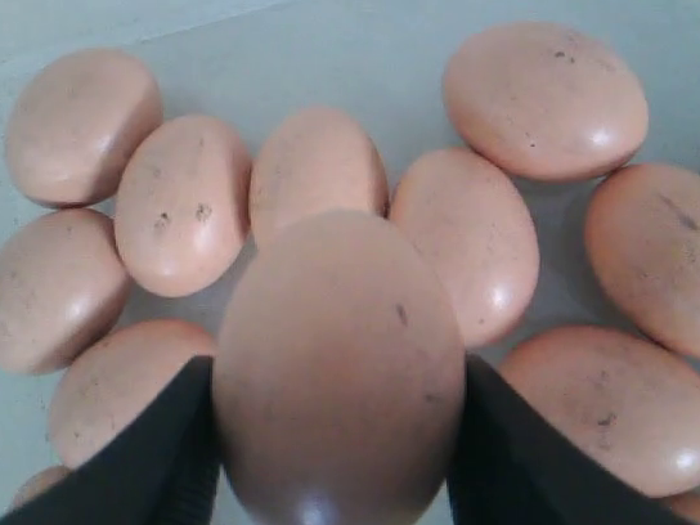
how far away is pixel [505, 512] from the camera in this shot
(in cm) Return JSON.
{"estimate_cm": 9.2}
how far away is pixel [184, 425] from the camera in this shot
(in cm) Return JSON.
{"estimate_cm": 9.0}
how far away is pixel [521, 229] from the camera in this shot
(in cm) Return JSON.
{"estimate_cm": 17.0}
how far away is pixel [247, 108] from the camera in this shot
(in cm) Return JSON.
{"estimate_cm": 23.2}
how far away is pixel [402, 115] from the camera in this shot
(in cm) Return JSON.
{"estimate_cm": 22.1}
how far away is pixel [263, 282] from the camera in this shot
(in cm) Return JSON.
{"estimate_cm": 10.0}
